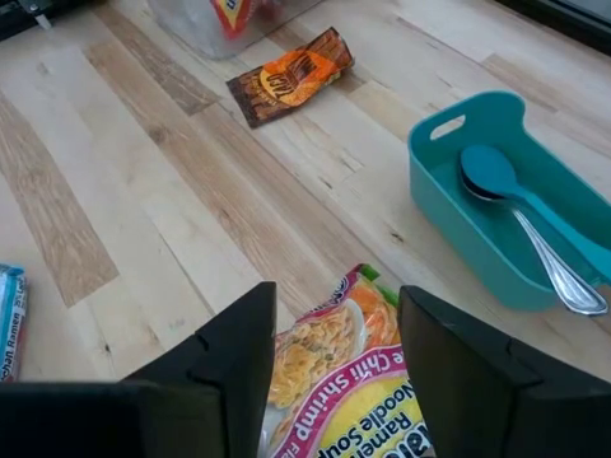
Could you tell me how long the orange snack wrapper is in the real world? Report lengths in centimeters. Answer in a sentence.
It comes to about 12.1 cm.
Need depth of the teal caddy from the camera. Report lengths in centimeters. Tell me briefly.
27.7 cm.
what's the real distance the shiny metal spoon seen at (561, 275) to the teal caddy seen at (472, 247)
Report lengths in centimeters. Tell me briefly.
Looks like 5.5 cm.
